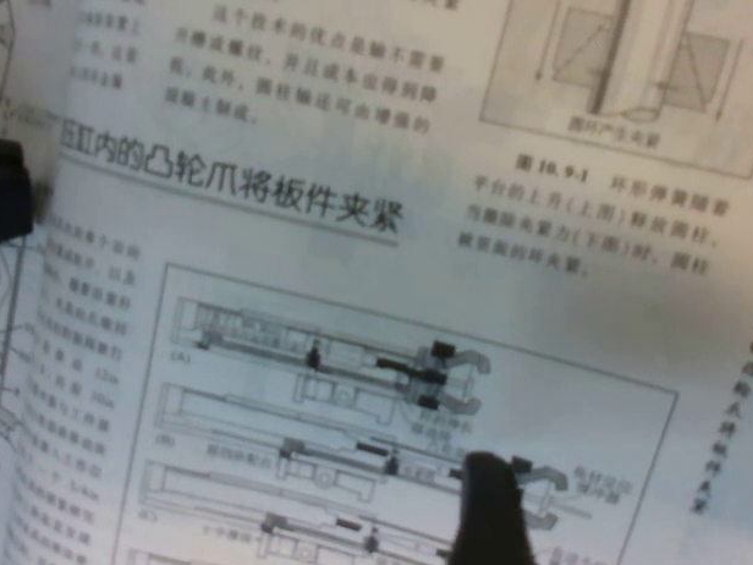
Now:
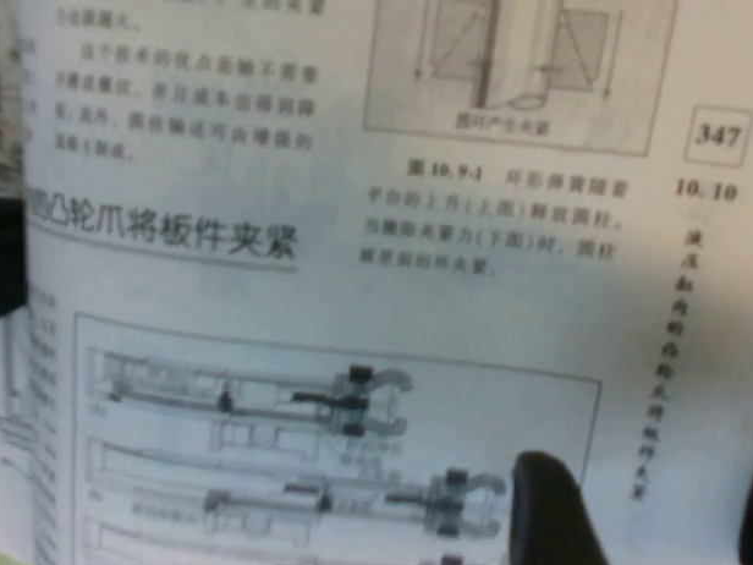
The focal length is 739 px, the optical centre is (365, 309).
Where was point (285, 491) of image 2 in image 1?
[356, 448]
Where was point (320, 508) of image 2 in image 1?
[387, 470]
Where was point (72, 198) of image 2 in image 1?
[180, 152]
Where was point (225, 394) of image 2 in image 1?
[314, 350]
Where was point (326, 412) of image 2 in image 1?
[406, 381]
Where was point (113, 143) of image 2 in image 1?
[236, 105]
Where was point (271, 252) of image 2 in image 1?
[376, 224]
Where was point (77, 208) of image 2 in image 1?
[185, 162]
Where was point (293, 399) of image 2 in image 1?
[377, 364]
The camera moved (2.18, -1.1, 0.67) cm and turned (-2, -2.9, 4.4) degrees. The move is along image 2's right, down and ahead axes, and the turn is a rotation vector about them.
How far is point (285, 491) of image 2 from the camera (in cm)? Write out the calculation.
Same point in image 1: (356, 448)
Lens distortion: small
Corrected for the turn = (356, 448) rotated by (2, 2.9, -4.4) degrees = (403, 420)
Shift in x = 403 - 285 = 118 px
Pixels from centre = 403 - 365 = 38 px
Depth = (focal length * move right - pixels from centre * move ahead) / shift = (739 * 2.18 - 38 * 0.67) / 118 = (1611.02 - 25.46) / 118 = 1585.56 / 118 = 13.4 cm
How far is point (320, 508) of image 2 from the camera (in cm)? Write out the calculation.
Same point in image 1: (387, 470)
Lens distortion: small
Corrected for the turn = (387, 470) rotated by (2, 2.9, -4.4) degrees = (435, 440)
Shift in x = 435 - 320 = 115 px
Pixels from centre = 435 - 365 = 70 px
Depth = (focal length * move right - pixels from centre * move ahead) / shift = (739 * 2.18 - 70 * 0.67) / 115 = (1611.02 - 46.9) / 115 = 1564.12 / 115 = 13.6 cm
